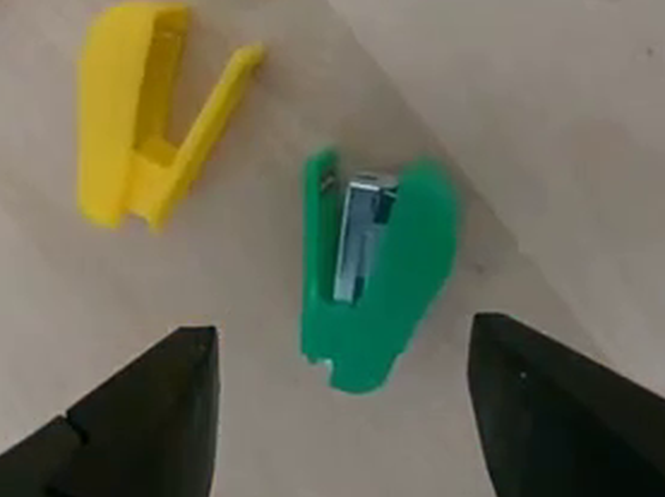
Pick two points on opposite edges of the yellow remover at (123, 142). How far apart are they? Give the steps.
Real span ≈ 4.0 cm
Edges: (85, 215), (191, 16)
Span in the image = √((191 - 85)² + (215 - 16)²) = 225 px
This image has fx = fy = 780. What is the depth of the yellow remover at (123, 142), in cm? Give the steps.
Distance = focal length · real span / span in the image = 780 · 4.0 / 225 = 13.9 cm
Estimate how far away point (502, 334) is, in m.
0.097
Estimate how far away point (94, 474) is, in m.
0.063
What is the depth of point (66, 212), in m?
0.157
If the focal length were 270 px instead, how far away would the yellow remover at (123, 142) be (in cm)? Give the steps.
Distance = focal length · real span / span in the image = 270 · 4.0 / 225 = 4.8 cm
